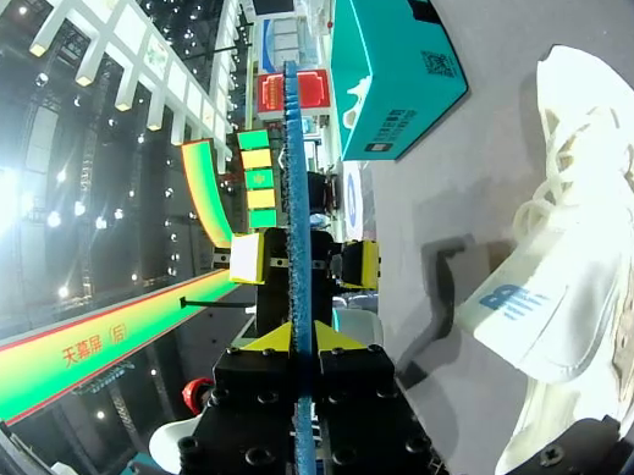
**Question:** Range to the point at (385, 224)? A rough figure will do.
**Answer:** Roughly 78 centimetres from the viewpoint.

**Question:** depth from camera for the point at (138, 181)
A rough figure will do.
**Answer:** It's 520 centimetres away.

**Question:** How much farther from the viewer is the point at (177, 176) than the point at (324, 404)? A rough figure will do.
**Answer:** Approximately 668 centimetres.

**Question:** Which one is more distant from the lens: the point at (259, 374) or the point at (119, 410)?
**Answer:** The point at (119, 410) is deeper.

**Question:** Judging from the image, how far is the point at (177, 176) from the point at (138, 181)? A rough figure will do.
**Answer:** roughly 163 centimetres

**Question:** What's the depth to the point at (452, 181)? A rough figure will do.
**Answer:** 36 centimetres, roughly.

